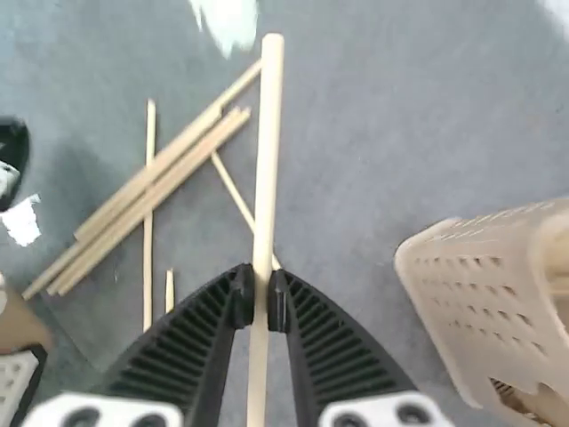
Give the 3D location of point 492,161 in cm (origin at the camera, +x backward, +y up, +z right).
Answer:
(-35.6, 4.6, 17.5)

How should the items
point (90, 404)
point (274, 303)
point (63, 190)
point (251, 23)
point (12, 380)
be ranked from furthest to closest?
point (251, 23), point (63, 190), point (12, 380), point (274, 303), point (90, 404)

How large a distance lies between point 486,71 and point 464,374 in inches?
10.33

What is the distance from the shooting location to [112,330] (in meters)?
0.297

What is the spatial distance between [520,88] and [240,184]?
270 mm

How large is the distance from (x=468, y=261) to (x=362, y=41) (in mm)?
220

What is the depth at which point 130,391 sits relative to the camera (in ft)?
0.266

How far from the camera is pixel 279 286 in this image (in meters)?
0.121

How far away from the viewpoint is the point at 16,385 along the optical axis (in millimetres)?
269

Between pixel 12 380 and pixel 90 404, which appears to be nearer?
pixel 90 404

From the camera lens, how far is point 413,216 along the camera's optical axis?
1.116 ft

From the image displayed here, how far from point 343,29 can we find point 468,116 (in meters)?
0.135

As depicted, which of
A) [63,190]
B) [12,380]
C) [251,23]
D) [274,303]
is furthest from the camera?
[251,23]

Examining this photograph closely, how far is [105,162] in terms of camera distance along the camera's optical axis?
0.311 meters

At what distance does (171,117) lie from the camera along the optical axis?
12.65 inches

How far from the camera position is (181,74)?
326 millimetres

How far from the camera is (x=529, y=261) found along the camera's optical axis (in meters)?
0.181

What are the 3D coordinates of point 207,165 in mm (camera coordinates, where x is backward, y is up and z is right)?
(-322, 39, -69)

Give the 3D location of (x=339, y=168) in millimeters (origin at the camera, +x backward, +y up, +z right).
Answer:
(-337, 38, 38)

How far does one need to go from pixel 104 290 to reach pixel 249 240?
11.3 centimetres

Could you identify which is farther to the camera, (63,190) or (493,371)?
(63,190)

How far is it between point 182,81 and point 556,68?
0.340 metres

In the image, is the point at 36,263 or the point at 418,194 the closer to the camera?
the point at 36,263
